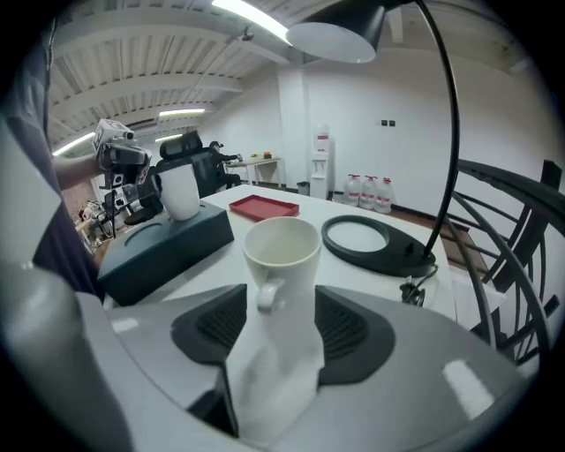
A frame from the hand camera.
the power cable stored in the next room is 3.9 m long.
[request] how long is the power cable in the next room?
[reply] 3.9 m
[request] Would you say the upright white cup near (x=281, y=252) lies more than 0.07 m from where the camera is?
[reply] Yes.
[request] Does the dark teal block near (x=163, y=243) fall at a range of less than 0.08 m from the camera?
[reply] No.
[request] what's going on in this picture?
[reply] a gripper is at a white mug on a table, with another white cup on a dark box, a red tray and a black lamp nearby.
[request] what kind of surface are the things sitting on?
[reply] a white table
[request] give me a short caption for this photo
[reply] a gripper reaching a white mug on a tabletop.
